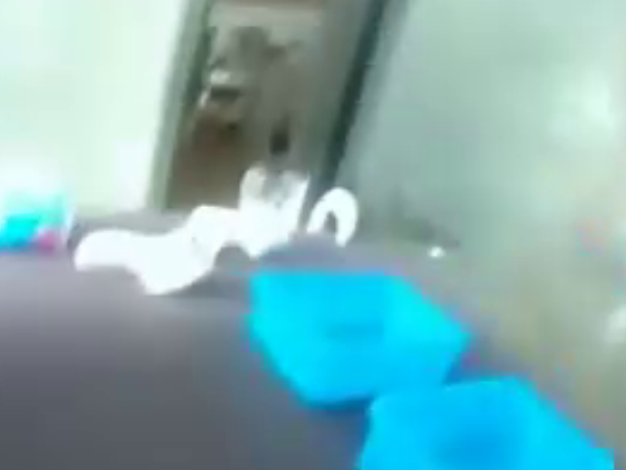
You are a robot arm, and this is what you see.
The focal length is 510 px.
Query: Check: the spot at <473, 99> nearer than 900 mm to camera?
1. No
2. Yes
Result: 2. Yes
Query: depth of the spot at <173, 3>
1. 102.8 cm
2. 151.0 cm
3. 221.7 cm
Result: 2. 151.0 cm
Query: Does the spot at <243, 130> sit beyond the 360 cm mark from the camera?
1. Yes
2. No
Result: 2. No
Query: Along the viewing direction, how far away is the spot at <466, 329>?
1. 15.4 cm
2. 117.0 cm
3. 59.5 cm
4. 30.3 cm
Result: 3. 59.5 cm
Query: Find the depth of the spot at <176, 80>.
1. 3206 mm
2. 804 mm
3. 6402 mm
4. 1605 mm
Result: 4. 1605 mm
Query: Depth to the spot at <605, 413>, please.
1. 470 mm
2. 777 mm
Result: 1. 470 mm
